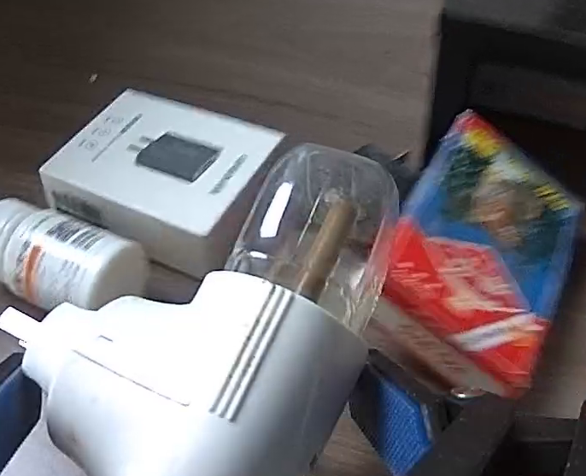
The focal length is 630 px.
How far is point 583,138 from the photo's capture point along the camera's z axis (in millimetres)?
282

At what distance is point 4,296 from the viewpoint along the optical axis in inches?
8.53

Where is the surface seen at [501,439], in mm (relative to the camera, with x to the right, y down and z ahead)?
(30, 28, 84)

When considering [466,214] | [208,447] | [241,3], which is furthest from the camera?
[241,3]

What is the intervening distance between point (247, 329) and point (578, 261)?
17.3 centimetres

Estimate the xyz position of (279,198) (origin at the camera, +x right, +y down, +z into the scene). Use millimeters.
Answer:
(-3, -8, 124)

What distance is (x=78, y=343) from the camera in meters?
0.111

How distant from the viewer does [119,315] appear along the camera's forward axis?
0.115m

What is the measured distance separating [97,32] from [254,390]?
30.9 centimetres

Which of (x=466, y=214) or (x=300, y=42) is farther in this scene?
(x=300, y=42)

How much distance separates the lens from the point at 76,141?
0.775ft

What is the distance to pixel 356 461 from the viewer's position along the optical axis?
178mm

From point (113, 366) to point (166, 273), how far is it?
119 millimetres

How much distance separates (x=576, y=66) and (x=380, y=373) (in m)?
0.148

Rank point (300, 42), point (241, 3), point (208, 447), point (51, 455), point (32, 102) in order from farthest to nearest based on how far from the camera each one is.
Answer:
point (241, 3)
point (300, 42)
point (32, 102)
point (51, 455)
point (208, 447)

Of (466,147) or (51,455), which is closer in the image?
(51,455)

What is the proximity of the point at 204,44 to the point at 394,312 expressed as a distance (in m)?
0.215

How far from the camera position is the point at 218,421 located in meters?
0.098

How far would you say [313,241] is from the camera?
0.118m

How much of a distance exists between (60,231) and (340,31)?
0.216 metres

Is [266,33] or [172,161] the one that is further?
[266,33]

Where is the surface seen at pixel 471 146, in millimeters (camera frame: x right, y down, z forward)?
(64, -32, 220)

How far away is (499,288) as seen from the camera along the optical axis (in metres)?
0.193
